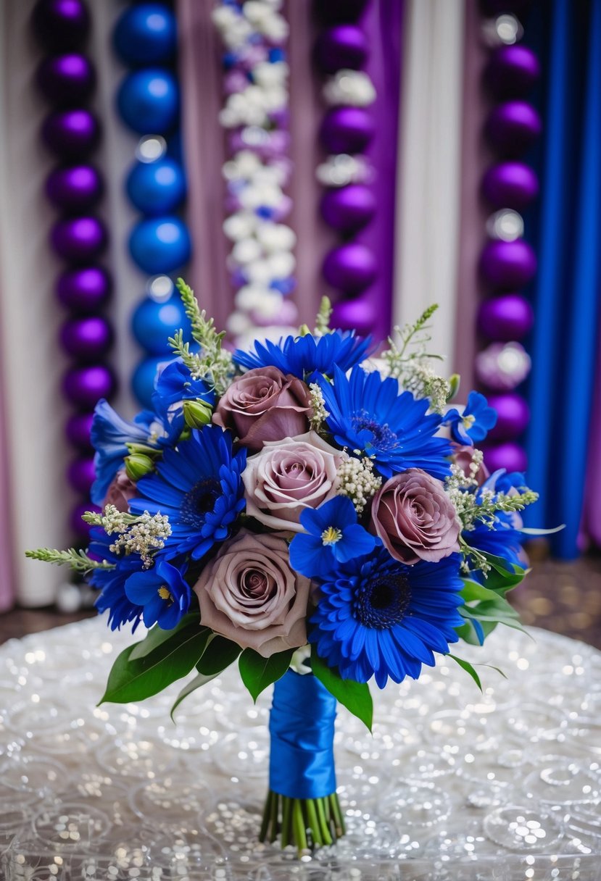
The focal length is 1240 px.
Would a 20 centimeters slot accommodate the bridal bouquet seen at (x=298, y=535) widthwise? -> No.
